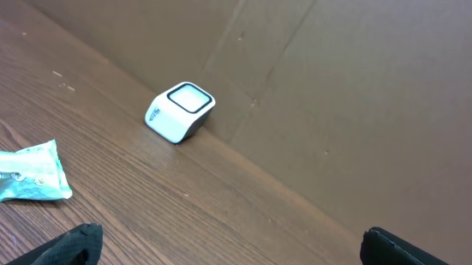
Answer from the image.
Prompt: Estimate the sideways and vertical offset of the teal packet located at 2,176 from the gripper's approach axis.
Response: It's 21.6 centimetres to the left and 6.9 centimetres down.

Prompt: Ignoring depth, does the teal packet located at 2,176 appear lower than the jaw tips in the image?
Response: No.

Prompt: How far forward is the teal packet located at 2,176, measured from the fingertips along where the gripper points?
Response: Approximately 14.7 centimetres.

